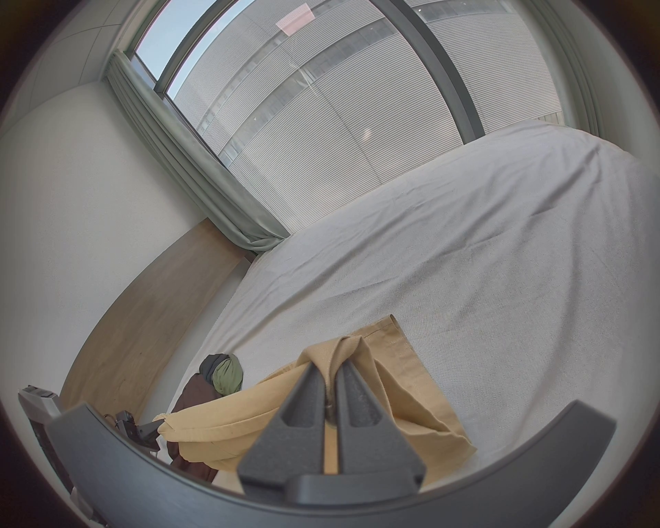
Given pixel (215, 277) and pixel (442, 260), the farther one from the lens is pixel (215, 277).
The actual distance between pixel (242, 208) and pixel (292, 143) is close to 51.6 centimetres.
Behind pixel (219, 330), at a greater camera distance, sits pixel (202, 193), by 24.1 centimetres.
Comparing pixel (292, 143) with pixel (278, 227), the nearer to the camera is pixel (292, 143).
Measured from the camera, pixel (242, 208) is 105.0 centimetres away.
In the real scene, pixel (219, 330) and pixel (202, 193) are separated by 87.0 centimetres, point to point.
